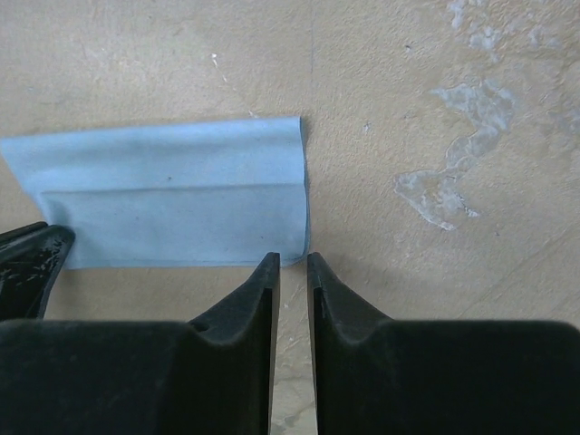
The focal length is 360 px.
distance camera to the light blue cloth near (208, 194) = 16.0 cm
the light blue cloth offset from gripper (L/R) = 3.8 cm left
